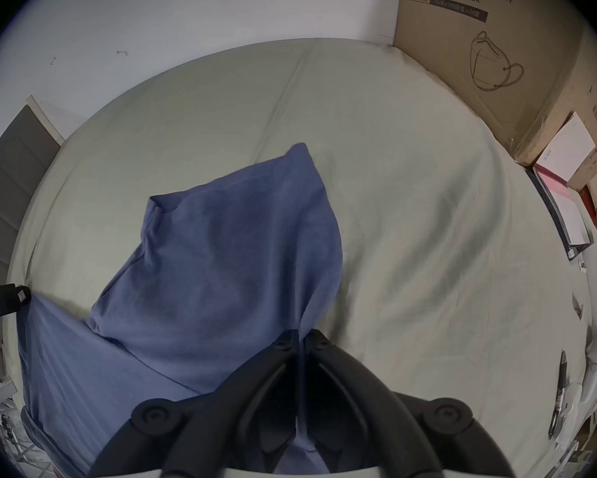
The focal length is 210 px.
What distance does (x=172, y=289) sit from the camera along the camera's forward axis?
13.3cm

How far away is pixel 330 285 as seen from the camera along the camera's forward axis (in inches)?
4.85

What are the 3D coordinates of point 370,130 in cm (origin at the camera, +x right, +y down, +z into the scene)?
(7.6, -11.6, 19.2)

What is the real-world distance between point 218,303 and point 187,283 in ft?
0.100

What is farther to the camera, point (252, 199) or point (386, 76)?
point (386, 76)

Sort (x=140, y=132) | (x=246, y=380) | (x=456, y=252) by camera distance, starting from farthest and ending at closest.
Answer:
1. (x=140, y=132)
2. (x=456, y=252)
3. (x=246, y=380)

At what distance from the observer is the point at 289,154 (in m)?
0.175

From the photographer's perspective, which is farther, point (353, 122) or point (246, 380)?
point (353, 122)

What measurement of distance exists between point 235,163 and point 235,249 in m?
0.086

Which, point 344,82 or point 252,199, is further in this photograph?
point 344,82

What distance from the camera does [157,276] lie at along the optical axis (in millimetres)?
138

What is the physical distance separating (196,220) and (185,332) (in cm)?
8.6

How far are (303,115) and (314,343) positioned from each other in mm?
226

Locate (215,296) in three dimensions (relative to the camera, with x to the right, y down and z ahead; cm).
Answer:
(-5.7, 3.9, 13.0)

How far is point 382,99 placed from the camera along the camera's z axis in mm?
227

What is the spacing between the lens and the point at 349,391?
0.182 feet

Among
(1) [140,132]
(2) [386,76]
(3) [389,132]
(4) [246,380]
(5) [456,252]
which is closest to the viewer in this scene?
(4) [246,380]

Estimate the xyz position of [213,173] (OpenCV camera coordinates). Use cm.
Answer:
(-8.0, -6.2, 17.6)

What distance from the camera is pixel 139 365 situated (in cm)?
11.3

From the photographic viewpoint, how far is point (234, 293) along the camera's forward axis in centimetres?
13.1

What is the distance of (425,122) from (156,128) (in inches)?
15.07

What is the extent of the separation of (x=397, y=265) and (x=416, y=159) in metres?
0.116

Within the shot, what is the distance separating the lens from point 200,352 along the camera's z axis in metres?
0.116
